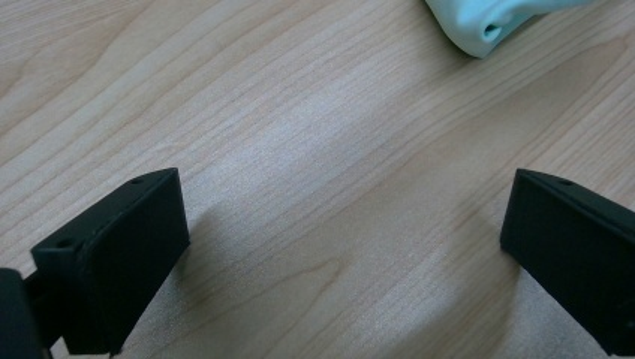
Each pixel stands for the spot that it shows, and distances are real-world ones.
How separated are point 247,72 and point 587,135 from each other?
0.121m

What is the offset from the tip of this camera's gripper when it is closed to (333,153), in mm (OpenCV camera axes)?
(-5, -11, -5)

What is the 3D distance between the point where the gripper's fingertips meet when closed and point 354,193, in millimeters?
11

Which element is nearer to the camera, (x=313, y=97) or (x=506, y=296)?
(x=506, y=296)

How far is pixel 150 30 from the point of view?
0.424 ft

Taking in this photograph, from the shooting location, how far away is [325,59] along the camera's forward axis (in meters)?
0.123

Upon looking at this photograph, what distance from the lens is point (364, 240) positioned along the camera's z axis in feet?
0.312

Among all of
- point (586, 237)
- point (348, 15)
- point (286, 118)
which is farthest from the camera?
point (348, 15)

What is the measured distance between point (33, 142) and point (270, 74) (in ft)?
0.272

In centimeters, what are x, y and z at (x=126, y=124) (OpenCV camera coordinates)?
(-6.6, -1.9, 11.1)

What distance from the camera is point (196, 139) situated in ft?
0.357

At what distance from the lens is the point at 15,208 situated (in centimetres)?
9.9

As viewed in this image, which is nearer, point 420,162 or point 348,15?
point 420,162

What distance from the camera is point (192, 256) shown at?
0.093 meters

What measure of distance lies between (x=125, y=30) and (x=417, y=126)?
12.0 centimetres

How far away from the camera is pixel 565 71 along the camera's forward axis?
0.399 ft

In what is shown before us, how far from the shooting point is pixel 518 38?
0.420ft

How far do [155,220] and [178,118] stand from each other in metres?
0.050

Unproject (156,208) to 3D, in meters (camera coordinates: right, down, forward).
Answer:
(-0.037, 0.007, 0.074)

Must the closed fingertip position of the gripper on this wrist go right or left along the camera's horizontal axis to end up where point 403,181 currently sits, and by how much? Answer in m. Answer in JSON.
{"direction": "right", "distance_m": 0.017}

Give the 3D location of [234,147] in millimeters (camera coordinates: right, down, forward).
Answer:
(-28, -11, 108)

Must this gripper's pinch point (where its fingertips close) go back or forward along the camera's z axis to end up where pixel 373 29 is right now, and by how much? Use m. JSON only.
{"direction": "forward", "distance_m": 0.018}

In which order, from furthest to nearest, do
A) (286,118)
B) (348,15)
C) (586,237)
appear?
(348,15) → (286,118) → (586,237)

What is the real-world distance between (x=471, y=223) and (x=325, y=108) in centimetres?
6.0

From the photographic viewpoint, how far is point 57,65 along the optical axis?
122mm

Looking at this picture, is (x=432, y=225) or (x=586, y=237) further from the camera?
(x=432, y=225)

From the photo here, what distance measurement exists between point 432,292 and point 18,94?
0.507 feet
